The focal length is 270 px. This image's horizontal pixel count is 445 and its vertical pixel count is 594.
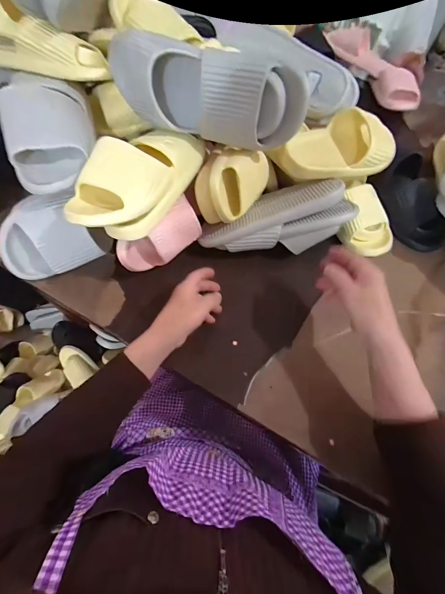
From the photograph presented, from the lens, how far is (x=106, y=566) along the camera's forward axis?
16.7 centimetres

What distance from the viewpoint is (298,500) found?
0.48 metres

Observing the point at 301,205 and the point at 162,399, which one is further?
the point at 162,399

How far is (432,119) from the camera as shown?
781 millimetres

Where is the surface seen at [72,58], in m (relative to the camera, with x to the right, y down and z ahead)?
(-0.232, -0.368, 0.423)

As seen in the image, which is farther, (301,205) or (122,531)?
(301,205)

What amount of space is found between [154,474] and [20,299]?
4.546 ft

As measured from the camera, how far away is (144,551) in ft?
0.61

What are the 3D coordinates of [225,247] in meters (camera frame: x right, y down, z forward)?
(0.006, -0.087, 0.475)

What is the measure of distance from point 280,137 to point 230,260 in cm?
21.9

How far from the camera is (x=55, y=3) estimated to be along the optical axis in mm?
380

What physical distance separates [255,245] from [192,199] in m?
0.13

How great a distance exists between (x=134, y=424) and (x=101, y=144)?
1.611 feet

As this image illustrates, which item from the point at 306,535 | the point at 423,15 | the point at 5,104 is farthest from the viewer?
the point at 423,15

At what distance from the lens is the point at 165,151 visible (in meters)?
0.39

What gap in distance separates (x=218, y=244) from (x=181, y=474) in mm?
340

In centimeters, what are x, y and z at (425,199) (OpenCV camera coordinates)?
(38.9, -18.8, 52.3)

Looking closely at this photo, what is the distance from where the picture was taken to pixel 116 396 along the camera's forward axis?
0.34 meters

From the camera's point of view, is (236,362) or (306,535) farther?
(236,362)

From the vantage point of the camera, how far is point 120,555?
0.580 ft

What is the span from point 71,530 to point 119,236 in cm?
32.3

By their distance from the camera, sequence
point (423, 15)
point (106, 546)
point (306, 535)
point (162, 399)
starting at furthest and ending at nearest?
point (423, 15) → point (162, 399) → point (306, 535) → point (106, 546)

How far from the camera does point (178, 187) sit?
39.6 cm
